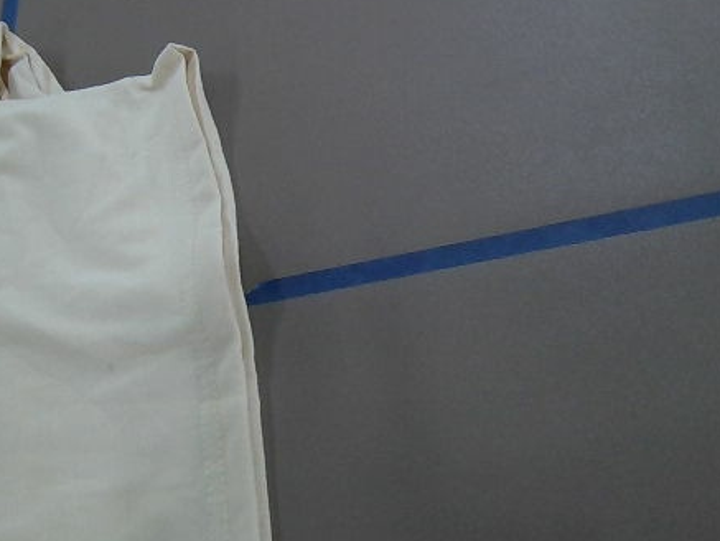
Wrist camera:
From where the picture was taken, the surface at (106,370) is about 31.4 cm away.
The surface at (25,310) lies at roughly 33.0 cm from the camera.
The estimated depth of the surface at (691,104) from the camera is 30.5 cm.
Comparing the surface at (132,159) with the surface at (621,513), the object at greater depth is the surface at (132,159).
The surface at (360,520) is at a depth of 27.3 cm.
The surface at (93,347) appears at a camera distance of 31.9 cm.
